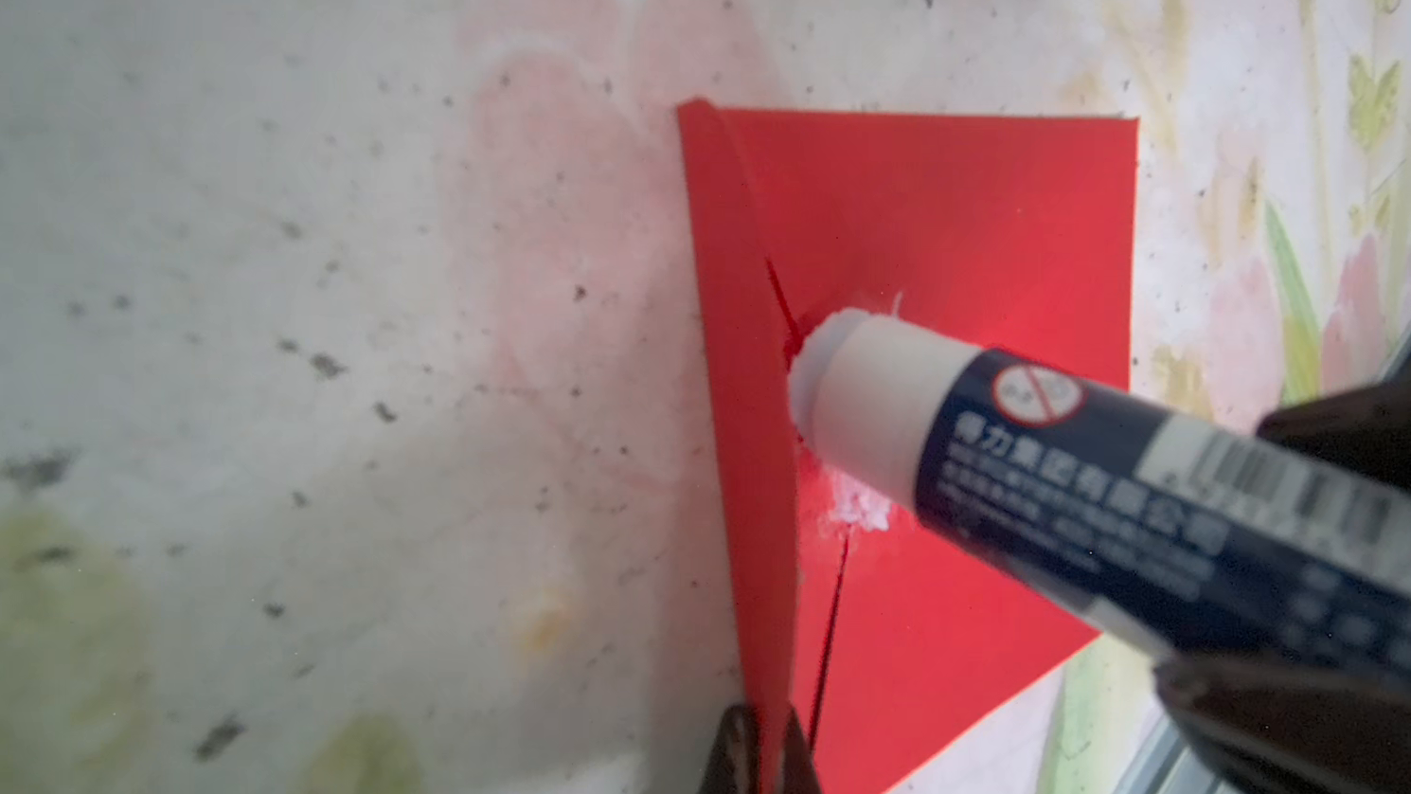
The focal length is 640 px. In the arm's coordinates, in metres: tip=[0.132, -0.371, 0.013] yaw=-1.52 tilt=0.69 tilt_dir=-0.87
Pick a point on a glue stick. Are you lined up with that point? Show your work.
Glue stick: at (1197, 536)
Spot straight below the gripper: (745, 730)
Error right in the image ≈ 0.018 m
Error up in the image ≈ 0.038 m
Image right, in the arm's axes = (cos(yaw), sin(yaw)) = (cos(-1.52), sin(-1.52)) = (0.051, -0.999)
Image up, in the arm's axes = (-sin(yaw), cos(yaw)) = (0.999, 0.051)
Move = error right · image right + error up · image up = 0.018 · (0.051, -0.999) + 0.038 · (0.999, 0.051) = (0.039, -0.016) m
Target = tip + move = (0.132, -0.371) + (0.039, -0.016) = (0.171, -0.387) m
Length of the move = √(0.039² + (-0.016)²) = 0.042 m
Lined up (within 0.02 m)? 0.042 ≥ 0.02, so no
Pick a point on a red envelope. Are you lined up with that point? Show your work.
Red envelope: at (956, 221)
Spot straight below the gripper: (745, 730)
Error right in the image ≈ 0.042 m
Error up in the image ≈ 0.075 m
Image right, in the arm's axes = (cos(yaw), sin(yaw)) = (cos(-1.52), sin(-1.52)) = (0.051, -0.999)
Image up, in the arm's axes = (-sin(yaw), cos(yaw)) = (0.999, 0.051)
Move = error right · image right + error up · image up = 0.042 · (0.051, -0.999) + 0.075 · (0.999, 0.051) = (0.077, -0.038) m
Target = tip + move = (0.132, -0.371) + (0.077, -0.038) = (0.209, -0.409) m
Length of the move = √(0.077² + (-0.038)²) = 0.086 m
Lined up (within 0.02 m)? 0.086 ≥ 0.02, so no
